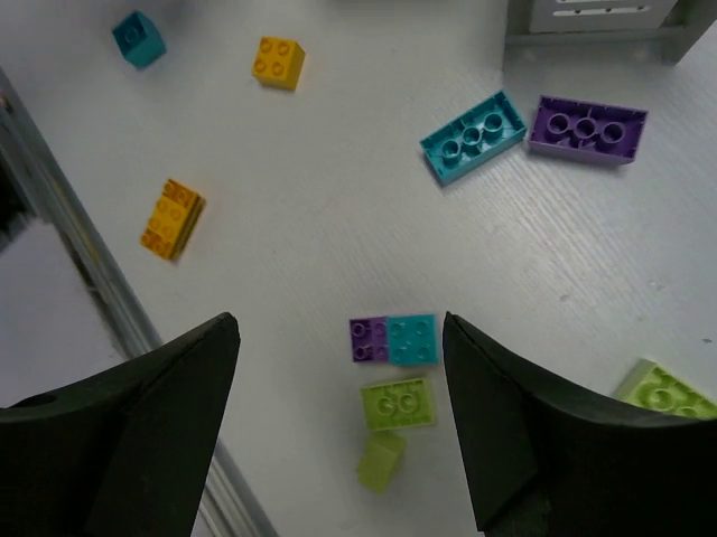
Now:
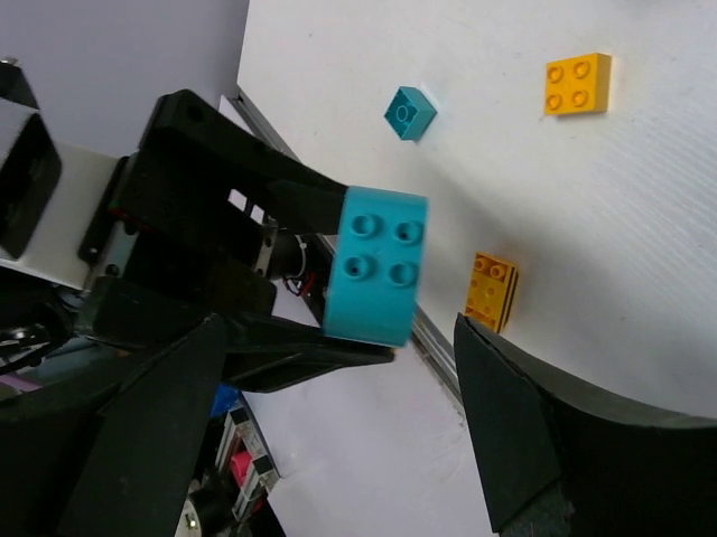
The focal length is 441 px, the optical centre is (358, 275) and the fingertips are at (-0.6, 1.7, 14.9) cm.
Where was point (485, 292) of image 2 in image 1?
[168, 213]
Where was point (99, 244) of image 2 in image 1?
out of view
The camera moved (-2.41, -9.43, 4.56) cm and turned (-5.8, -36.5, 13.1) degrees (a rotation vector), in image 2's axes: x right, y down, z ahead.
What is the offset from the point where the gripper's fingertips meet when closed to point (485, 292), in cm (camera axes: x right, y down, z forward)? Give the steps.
Same point in image 1: (168, 213)
Lens distortion: small
With the camera's turn undone = (168, 213) rotated by (5.8, 36.5, -13.1) degrees = (445, 182)
Disparity in y = 182 - 292 = -110 px
Pixels from centre = 182 - 275 = -93 px
Depth = (focal length · move down - pixels from centre · move ahead) / disparity = (441 · (-9.43) - (-93) · 4.56) / (-110) = (-4158.63 - (-424.08)) / (-110) = -3734.55 / (-110) = 34.0 cm
Right of the camera = (x - centre x) · depth / focal length = (485 - 358) · 34.0 / 441 = 9.8 cm
Down from the camera = (y - centre y) · depth / focal length = (292 - 275) · 34.0 / 441 = 1.3 cm
From the fingertips = (right, down, depth) - fingertips = (9.8, 1.3, 34.0) - (-0.6, 1.7, 14.9) = (10.4, -0.4, 19.1) cm
Between the fingers? no
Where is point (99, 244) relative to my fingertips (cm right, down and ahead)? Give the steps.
Same point in image 1: out of view, so can't triangulate
Depth ≈ 17.6 cm
Right of the camera ≈ -10.5 cm
Down from the camera ≈ -1.2 cm
From the fingertips = (right, down, depth) - fingertips = (-10.5, -1.2, 17.6) - (-0.6, 1.7, 14.9) = (-9.9, -2.9, 2.7) cm
Between the fingers? no
